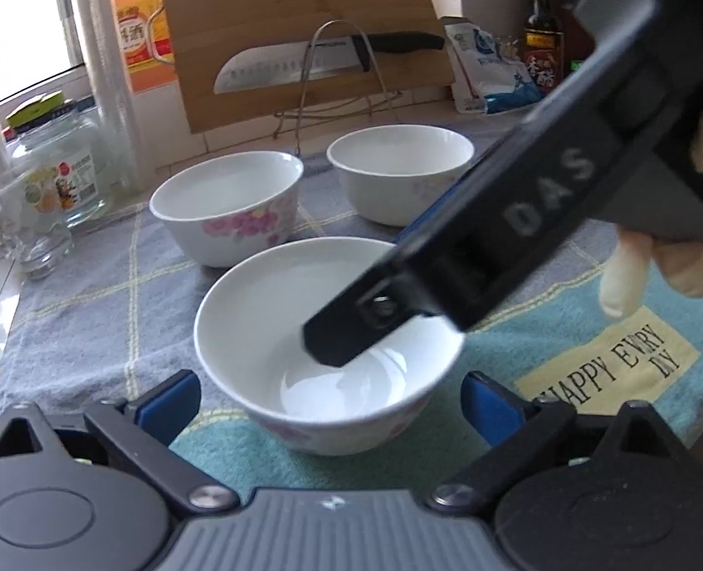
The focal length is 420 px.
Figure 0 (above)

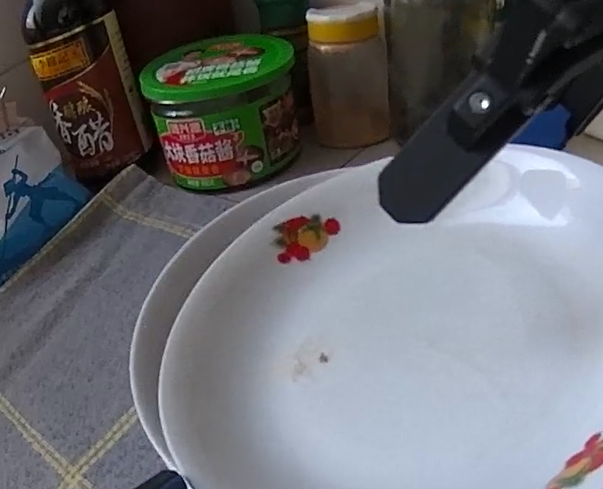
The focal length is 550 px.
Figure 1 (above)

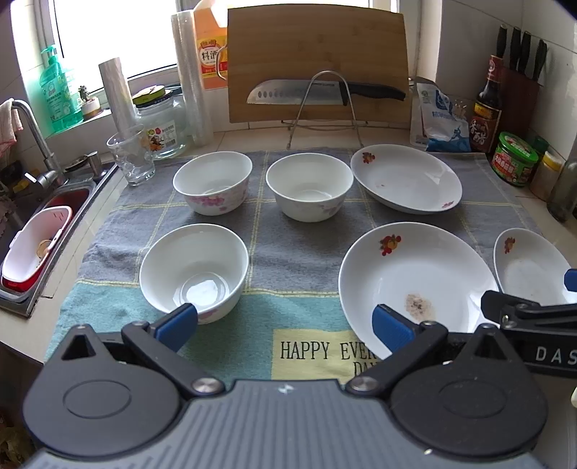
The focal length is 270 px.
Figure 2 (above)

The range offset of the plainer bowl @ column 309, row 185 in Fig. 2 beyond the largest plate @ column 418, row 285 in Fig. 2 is 12 centimeters.
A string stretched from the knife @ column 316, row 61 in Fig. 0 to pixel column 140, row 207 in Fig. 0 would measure 26 centimeters.
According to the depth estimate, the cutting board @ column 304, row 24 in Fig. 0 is 42 centimeters from the camera.
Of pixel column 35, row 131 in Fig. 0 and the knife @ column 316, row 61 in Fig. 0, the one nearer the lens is pixel column 35, row 131 in Fig. 0.
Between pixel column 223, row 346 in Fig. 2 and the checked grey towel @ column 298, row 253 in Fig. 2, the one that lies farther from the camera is the checked grey towel @ column 298, row 253 in Fig. 2.
